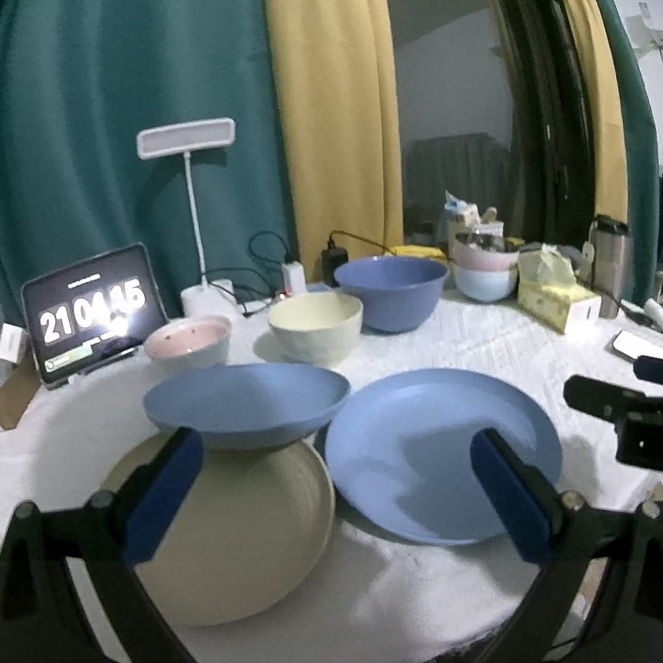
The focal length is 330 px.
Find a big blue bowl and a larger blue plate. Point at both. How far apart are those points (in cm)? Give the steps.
Big blue bowl: at (392, 293), depth ≈ 39.0 cm
Larger blue plate: at (442, 454), depth ≈ 24.7 cm
Difference across the image ≈ 15.3 cm
Depth difference = 39.0 − 24.7 = 14.3 cm
Distance = √(difference across the image² + depth difference²) = √(15.3² + 14.3²) = 20.9 cm
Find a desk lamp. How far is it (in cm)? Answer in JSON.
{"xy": [186, 137], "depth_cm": 38.2}
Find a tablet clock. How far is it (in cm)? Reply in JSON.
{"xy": [91, 311], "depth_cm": 41.8}
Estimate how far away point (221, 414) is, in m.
0.304
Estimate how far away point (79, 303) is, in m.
0.407
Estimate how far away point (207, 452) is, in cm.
26.8
